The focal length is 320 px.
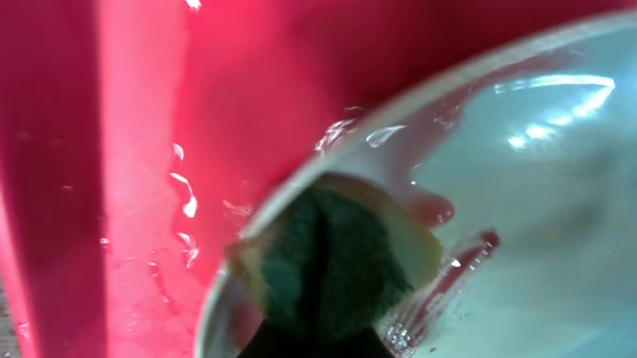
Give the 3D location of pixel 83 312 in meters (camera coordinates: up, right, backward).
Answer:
(-0.037, -0.065, -0.089)

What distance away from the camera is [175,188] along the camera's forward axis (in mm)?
77

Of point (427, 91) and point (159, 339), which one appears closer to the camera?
point (427, 91)

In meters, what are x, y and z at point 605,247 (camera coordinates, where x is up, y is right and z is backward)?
(-0.021, 0.089, -0.099)

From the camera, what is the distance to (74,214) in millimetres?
72

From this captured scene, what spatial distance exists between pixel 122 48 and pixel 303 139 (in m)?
0.039

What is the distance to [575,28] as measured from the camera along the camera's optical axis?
0.065m

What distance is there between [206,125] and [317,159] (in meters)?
0.025

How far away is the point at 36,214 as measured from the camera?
0.211ft

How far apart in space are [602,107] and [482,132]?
0.028 m

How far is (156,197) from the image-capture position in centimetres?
7.8

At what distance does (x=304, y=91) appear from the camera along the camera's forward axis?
0.068 metres

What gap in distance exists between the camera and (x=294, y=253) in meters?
0.072

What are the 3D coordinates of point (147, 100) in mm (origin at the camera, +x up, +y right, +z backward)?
(16, -35, -66)

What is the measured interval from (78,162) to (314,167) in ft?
0.163

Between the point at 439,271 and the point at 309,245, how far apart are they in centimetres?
4.8

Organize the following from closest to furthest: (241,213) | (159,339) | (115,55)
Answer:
1. (115,55)
2. (241,213)
3. (159,339)

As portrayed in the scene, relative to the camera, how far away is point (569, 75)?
6.9 cm

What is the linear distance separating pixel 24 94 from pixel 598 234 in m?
0.142

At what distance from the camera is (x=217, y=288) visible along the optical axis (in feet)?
0.306

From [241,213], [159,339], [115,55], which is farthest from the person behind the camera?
[159,339]

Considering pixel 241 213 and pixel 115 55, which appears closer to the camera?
pixel 115 55
